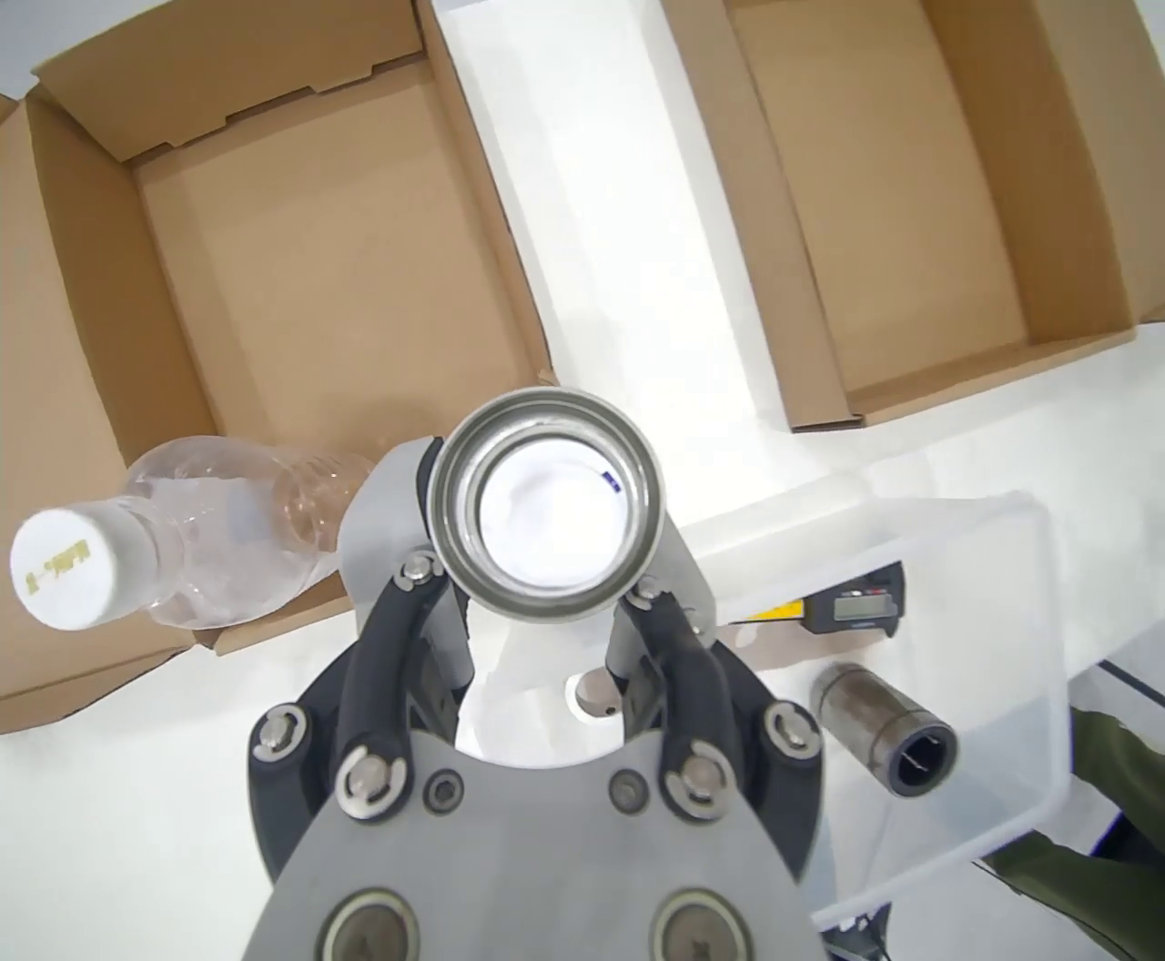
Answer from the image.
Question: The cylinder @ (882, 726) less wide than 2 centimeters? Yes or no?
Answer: No

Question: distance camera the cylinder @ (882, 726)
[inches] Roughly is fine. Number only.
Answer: 10

